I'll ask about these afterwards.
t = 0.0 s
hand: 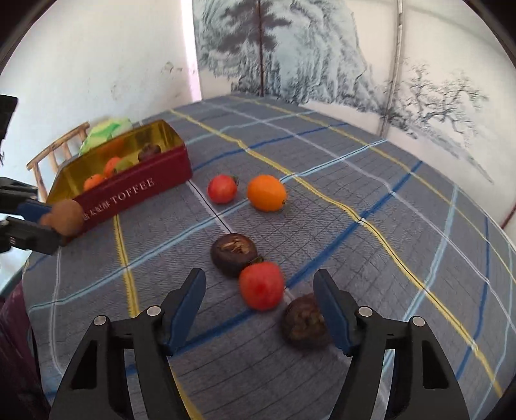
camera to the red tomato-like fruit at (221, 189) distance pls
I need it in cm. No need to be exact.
About 20 cm

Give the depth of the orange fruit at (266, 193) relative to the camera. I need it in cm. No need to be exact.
About 19 cm

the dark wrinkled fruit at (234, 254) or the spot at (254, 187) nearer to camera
The dark wrinkled fruit at (234, 254)

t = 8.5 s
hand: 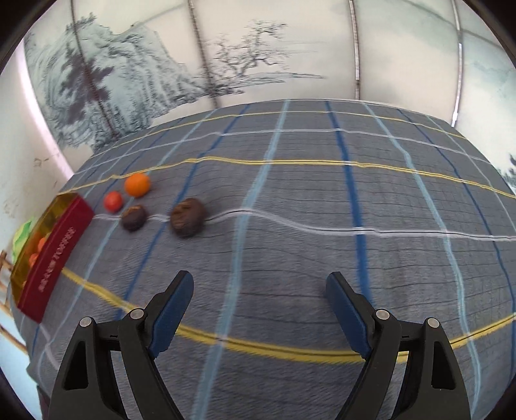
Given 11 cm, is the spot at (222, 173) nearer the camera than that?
No

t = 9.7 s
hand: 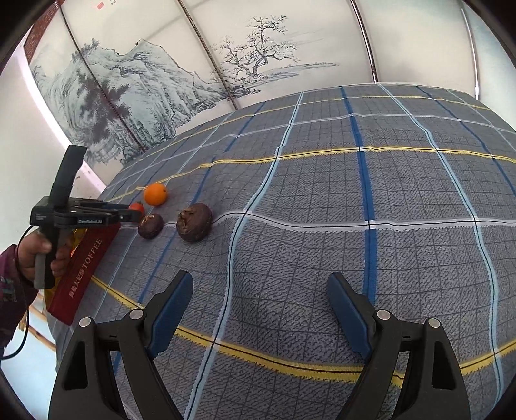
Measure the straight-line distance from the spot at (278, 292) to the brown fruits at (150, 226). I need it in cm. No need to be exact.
About 19 cm

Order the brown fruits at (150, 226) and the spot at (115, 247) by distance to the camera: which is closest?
The brown fruits at (150, 226)

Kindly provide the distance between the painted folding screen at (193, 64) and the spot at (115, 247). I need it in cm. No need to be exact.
About 63 cm

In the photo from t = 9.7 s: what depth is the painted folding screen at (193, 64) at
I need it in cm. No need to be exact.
About 51 cm

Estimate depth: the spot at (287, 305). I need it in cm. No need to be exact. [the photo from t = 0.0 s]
About 13 cm

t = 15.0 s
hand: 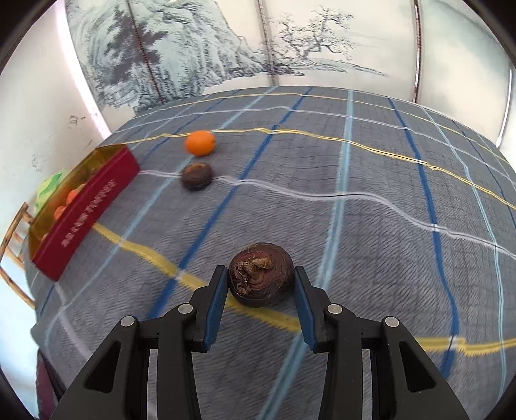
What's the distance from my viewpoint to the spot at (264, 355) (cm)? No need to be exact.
About 10 cm

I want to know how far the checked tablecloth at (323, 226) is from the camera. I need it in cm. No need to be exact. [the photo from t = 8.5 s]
About 17 cm

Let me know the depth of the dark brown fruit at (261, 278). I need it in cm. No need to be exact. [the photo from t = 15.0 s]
About 11 cm

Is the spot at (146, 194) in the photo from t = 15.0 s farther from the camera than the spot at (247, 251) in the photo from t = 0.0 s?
Yes

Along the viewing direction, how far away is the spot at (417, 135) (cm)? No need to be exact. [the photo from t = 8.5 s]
About 28 cm

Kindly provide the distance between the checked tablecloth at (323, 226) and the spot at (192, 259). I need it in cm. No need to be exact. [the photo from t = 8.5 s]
About 12 cm

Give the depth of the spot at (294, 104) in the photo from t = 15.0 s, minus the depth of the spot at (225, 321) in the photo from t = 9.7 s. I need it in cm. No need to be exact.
22 cm

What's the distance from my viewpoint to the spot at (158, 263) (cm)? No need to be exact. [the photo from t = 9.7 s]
About 20 cm

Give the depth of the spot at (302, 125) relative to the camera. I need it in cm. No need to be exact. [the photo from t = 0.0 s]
About 39 cm

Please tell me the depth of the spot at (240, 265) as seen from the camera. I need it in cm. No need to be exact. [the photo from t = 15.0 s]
About 11 cm

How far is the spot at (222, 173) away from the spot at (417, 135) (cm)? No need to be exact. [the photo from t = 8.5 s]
About 38 cm

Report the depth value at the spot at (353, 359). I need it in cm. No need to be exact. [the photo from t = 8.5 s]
About 10 cm

